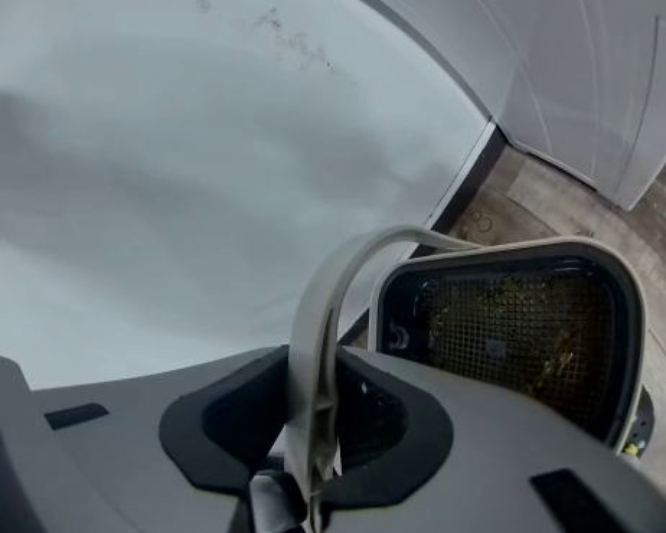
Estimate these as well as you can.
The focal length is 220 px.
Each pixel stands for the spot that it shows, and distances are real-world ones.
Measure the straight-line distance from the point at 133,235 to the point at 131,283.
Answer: Roughly 9.1cm.
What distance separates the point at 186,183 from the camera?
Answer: Roughly 19.6cm.
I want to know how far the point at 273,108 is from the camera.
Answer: Roughly 18.2cm.
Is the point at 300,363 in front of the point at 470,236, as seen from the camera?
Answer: Yes.
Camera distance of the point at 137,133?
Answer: Roughly 13.8cm.
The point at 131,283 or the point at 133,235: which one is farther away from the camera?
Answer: The point at 131,283.
